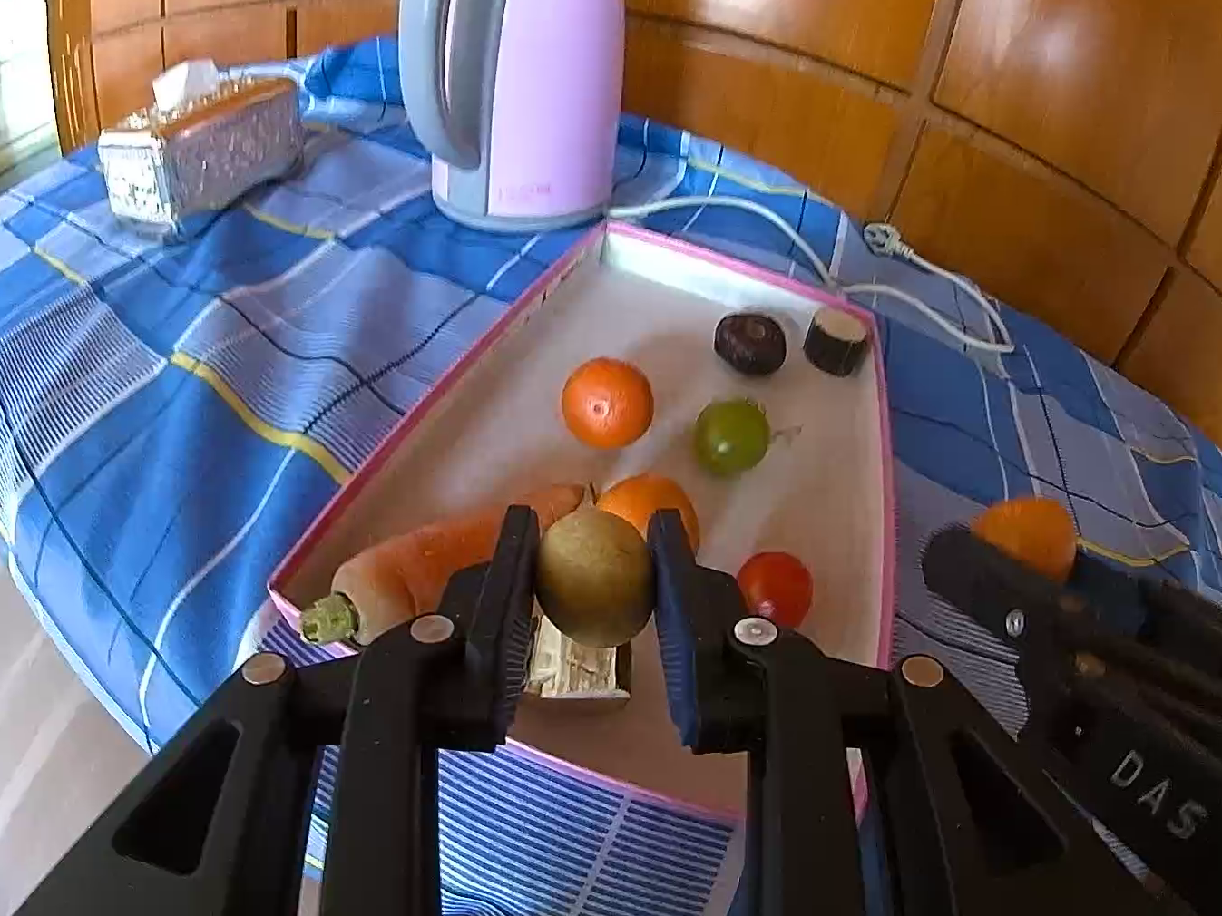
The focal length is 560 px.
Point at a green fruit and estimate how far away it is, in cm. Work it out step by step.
Pixel: (732, 430)
Endpoints: (732, 400), (732, 475)
Span in pixels = 475 - 400 = 75 px
Actual span ≈ 3.2 cm
Distance from the camera = focal length * actual span / span in pixels = 560 * 3.2 / 75 = 23.9 cm
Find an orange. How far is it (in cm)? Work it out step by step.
Pixel: (606, 401)
Endpoints: (561, 403), (652, 403)
Span in pixels = 652 - 561 = 91 px
Actual span ≈ 3.7 cm
Distance from the camera = focal length * actual span / span in pixels = 560 * 3.7 / 91 = 22.8 cm
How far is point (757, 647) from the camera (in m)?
0.07
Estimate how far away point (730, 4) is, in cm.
42.9
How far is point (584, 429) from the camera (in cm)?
22.6
